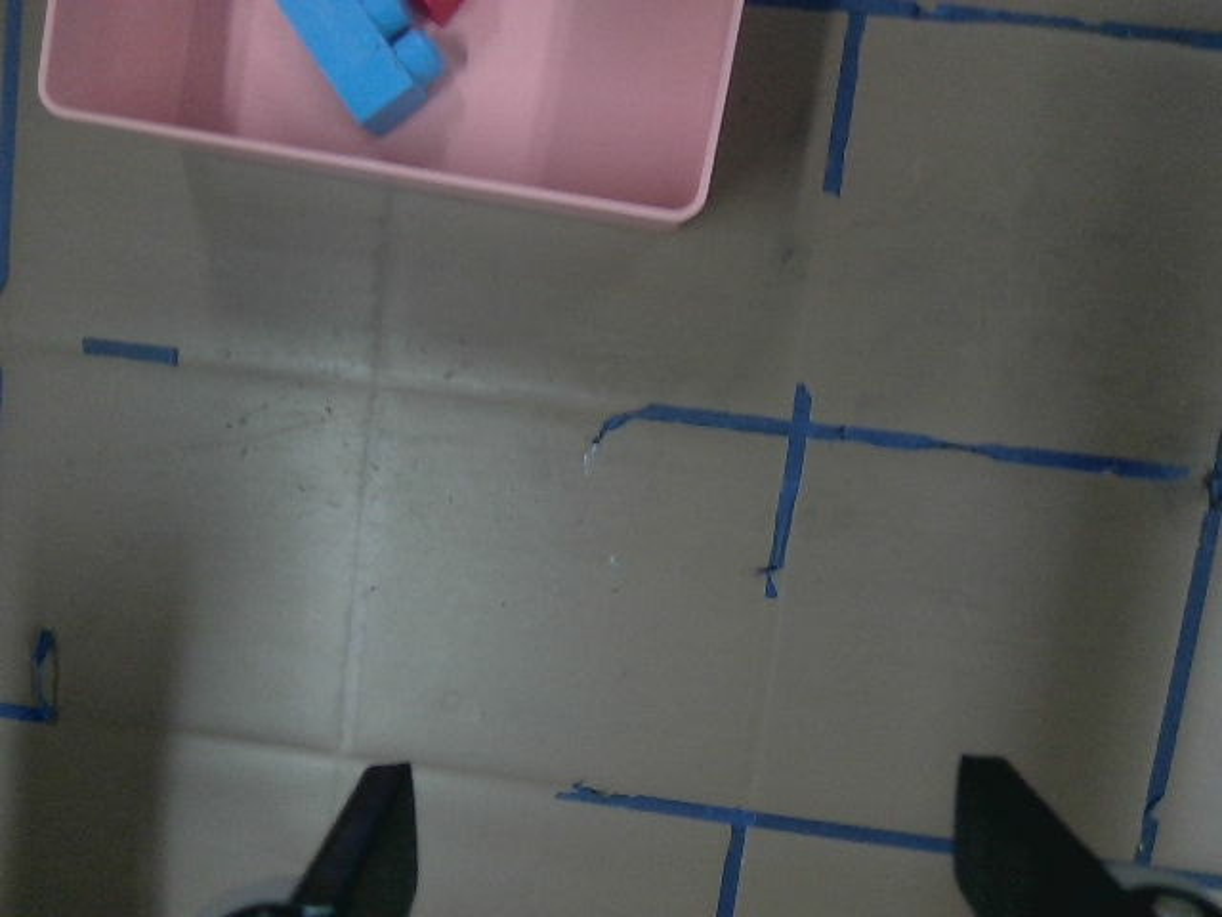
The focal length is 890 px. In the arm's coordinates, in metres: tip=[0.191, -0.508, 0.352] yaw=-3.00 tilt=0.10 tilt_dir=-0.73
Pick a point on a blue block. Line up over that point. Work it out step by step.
Blue block: pixel (384, 77)
Spot straight below the gripper: (677, 533)
Gap right in the image ≈ -0.149 m
Gap up in the image ≈ 0.252 m
Image right, in the arm's axes = (cos(yaw), sin(yaw)) = (cos(-3.00), sin(-3.00)) = (-0.990, -0.141)
Image up, in the arm's axes = (-sin(yaw), cos(yaw)) = (0.141, -0.990)
Move = gap right · image right + gap up · image up = -0.149 · (-0.990, -0.141) + 0.252 · (0.141, -0.990) = (0.183, -0.228) m
Target = tip + move = (0.191, -0.508) + (0.183, -0.228) = (0.374, -0.736) m
Length of the move = √(0.183² + (-0.228)²) = 0.292 m
Lined up to begin with (within 0.02 m)? 0.292 ≥ 0.02, so no
